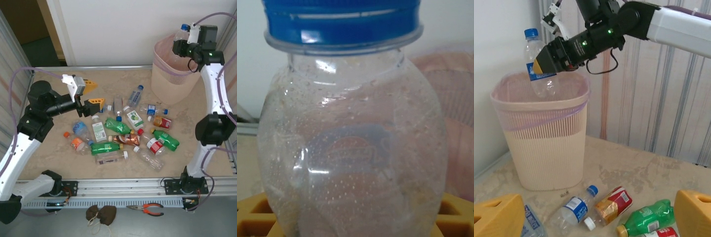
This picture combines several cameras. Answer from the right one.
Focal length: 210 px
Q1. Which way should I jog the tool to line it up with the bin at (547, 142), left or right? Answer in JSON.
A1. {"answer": "left"}

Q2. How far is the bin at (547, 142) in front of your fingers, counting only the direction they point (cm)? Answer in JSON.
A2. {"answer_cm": 38.3}

